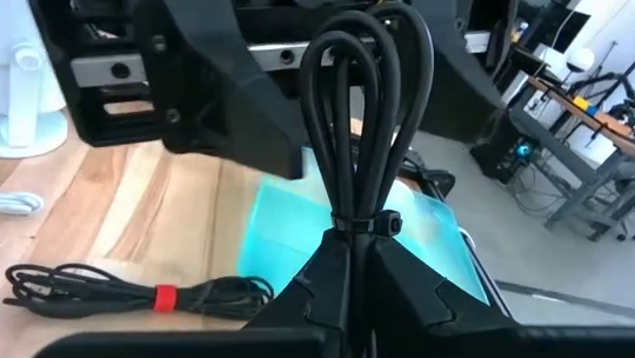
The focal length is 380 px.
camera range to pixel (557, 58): 348.3 cm
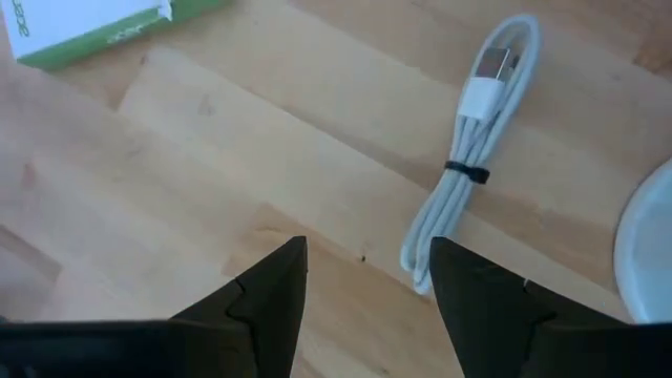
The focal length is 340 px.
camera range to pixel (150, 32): 15.1 cm
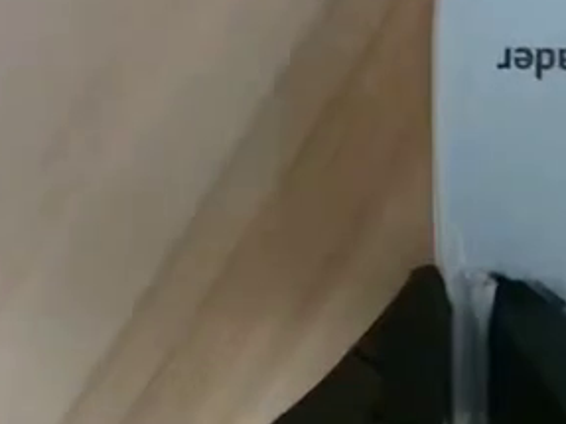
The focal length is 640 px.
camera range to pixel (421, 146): 9.7 cm
